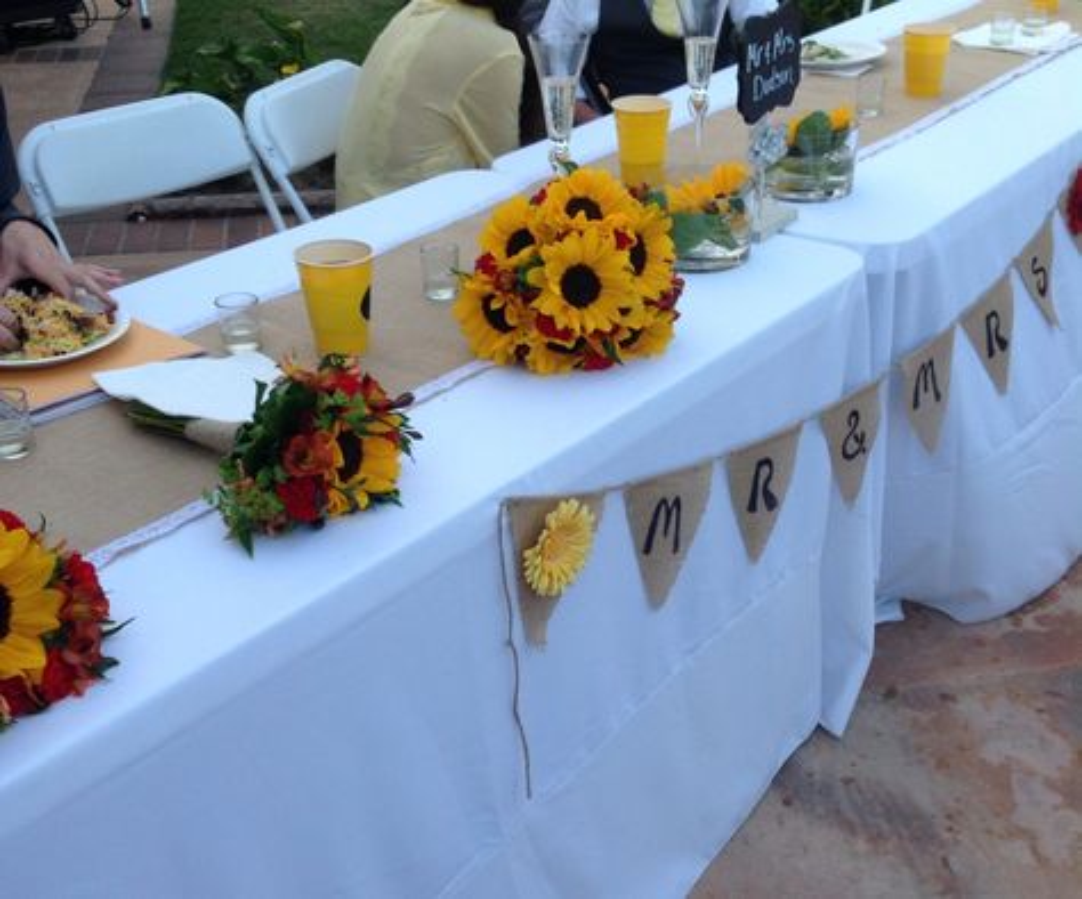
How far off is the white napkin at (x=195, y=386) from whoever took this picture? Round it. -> 197cm, roughly.
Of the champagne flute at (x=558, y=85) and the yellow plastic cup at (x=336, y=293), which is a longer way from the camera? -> The champagne flute is the farther one.
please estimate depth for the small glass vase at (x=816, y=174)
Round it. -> It's roughly 254cm from the lens.
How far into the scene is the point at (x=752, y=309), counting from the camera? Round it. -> Close to 222cm.
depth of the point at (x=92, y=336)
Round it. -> Approximately 210cm.
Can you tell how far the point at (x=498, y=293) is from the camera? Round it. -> About 201cm from the camera.
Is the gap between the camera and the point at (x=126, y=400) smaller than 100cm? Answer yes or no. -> no
